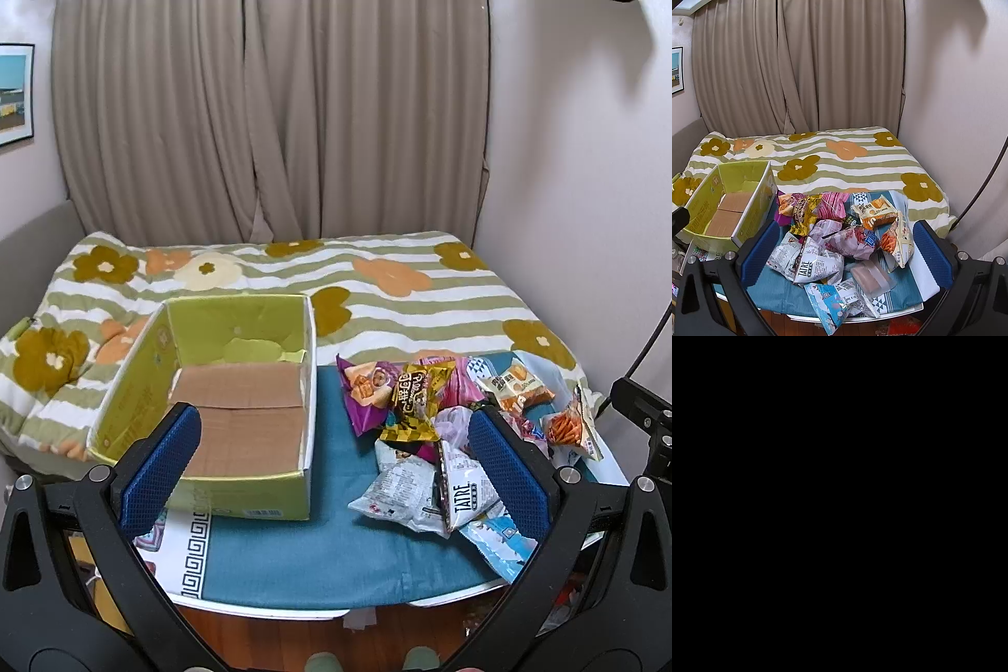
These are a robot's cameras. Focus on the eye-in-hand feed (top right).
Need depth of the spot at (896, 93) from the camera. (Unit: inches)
52.6
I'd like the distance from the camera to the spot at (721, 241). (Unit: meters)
0.253
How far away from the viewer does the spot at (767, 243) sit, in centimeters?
8.6
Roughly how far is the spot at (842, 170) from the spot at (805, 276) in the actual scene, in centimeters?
72.6
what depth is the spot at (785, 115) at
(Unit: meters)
1.458
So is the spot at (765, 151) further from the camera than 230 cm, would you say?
No.
